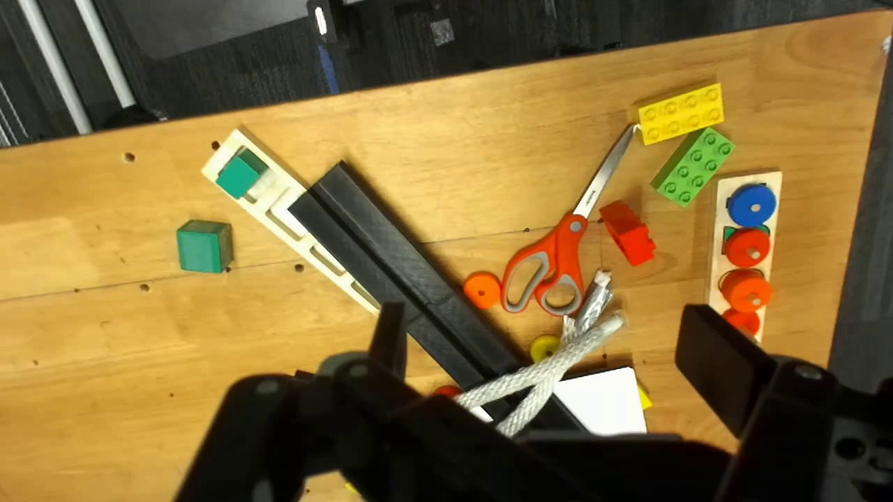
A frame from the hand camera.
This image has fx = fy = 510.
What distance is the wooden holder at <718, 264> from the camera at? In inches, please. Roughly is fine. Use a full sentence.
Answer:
The distance between the lens and the wooden holder at <718, 264> is 19 in.
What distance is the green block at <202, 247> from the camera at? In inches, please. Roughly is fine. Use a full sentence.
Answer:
The distance between the lens and the green block at <202, 247> is 18 in.
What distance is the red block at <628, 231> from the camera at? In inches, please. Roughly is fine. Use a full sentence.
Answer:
The distance between the lens and the red block at <628, 231> is 16 in.
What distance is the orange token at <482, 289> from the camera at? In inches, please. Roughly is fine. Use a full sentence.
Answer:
The distance between the lens and the orange token at <482, 289> is 19 in.
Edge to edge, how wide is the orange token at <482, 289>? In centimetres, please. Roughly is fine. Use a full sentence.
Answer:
The orange token at <482, 289> measures 4 cm across.
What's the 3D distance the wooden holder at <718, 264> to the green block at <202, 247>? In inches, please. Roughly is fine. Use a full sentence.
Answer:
The wooden holder at <718, 264> and the green block at <202, 247> sit about 19 in from each other.
